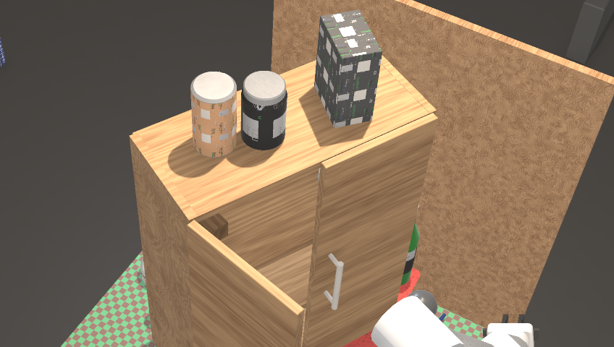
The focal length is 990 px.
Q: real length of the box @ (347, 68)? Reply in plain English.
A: The true length of the box @ (347, 68), not its pixel size, is 0.18 metres.
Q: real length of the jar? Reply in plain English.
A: The true length of the jar, not its pixel size, is 0.12 metres.
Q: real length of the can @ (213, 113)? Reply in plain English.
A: The true length of the can @ (213, 113), not its pixel size, is 0.13 metres.
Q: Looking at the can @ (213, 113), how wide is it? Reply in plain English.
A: To grasp the can @ (213, 113), the gripper must open about 0.06 metres.
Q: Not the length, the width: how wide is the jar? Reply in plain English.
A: To grasp the jar, the gripper must open about 0.07 metres.
